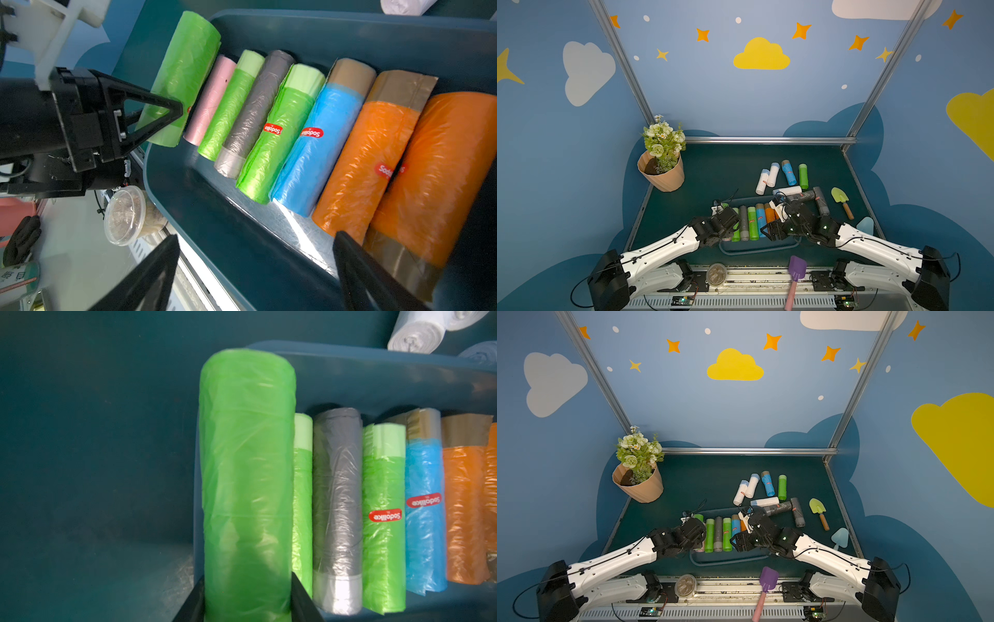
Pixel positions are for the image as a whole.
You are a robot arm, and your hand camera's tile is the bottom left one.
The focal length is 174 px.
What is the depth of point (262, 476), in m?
0.071
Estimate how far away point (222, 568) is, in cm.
6.9
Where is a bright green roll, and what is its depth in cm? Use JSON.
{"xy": [247, 472], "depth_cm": 7.0}
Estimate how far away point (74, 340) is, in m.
0.156
